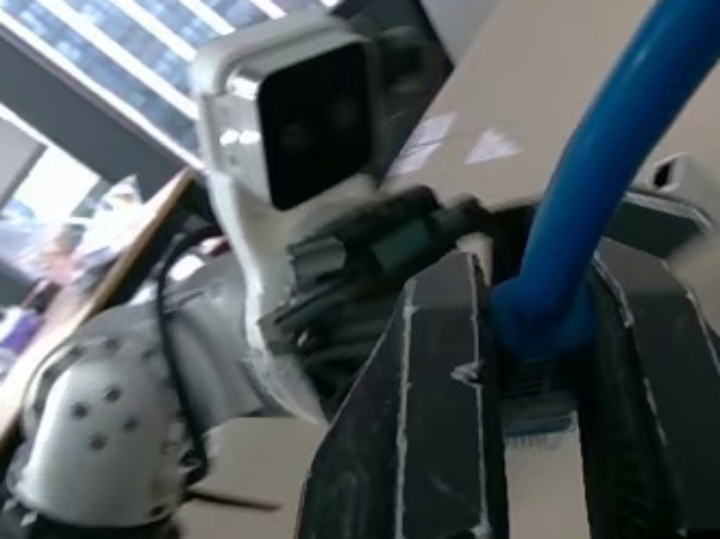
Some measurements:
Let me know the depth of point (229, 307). 296mm
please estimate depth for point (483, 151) 570mm
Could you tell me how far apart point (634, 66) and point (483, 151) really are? 517mm
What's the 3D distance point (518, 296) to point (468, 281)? 7mm
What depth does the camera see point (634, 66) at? 61mm
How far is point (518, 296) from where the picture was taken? 78mm
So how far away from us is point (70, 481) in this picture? 307mm
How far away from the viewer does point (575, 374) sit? 80mm
